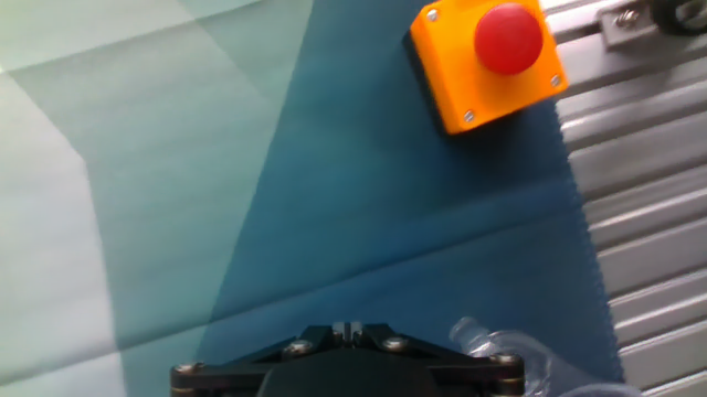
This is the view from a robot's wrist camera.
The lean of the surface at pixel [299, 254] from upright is 90°.
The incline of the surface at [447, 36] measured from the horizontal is 2°.
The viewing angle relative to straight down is 5°.
